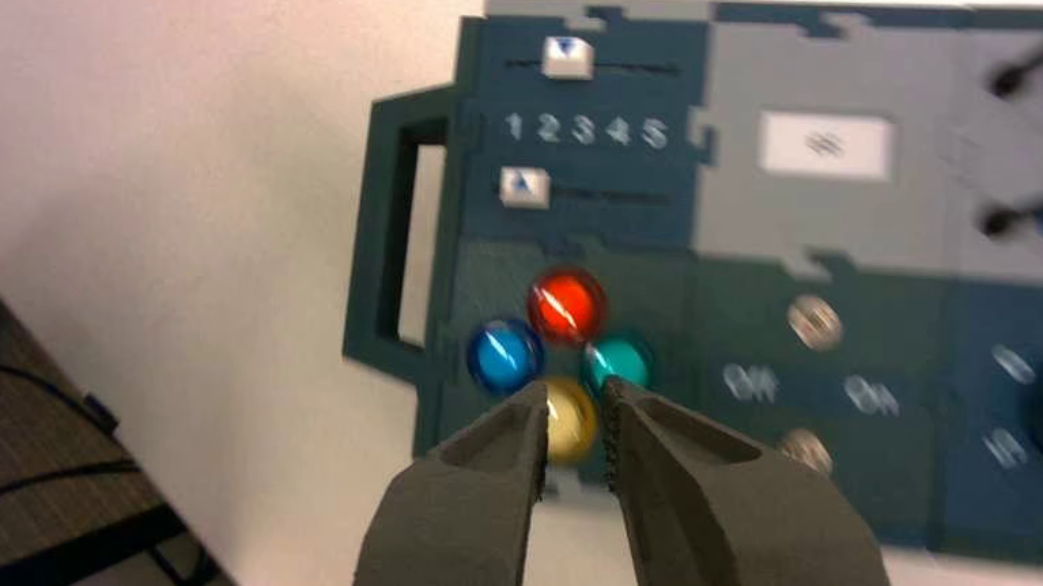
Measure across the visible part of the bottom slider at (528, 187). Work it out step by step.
Real size ≈ 2.0 cm
Opposite edges: (499, 186), (548, 189)
Apparent size = √((548 - 499)² + (189 - 186)²) = 49 px
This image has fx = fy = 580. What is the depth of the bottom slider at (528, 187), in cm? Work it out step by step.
Depth = focal length × real size / apparent size = 580 × 2.0 / 49 = 23.7 cm
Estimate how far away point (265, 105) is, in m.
0.367
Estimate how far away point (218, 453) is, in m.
0.352
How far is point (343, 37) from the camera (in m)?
0.364
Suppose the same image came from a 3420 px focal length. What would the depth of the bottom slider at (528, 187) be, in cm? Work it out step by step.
Depth = focal length × real size / apparent size = 3420 × 2.0 / 49 = 139.6 cm
